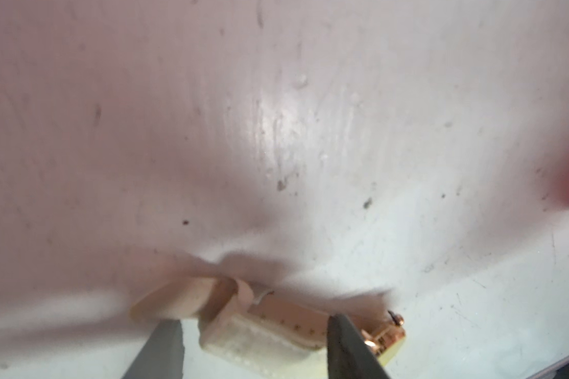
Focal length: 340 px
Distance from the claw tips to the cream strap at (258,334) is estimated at 0.4 centimetres.
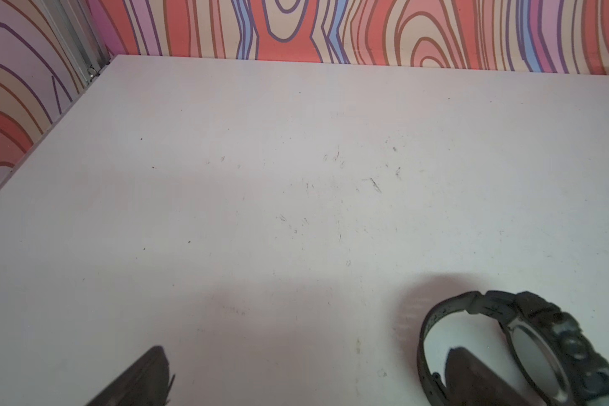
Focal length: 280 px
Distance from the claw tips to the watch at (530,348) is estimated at 12.6 centimetres.
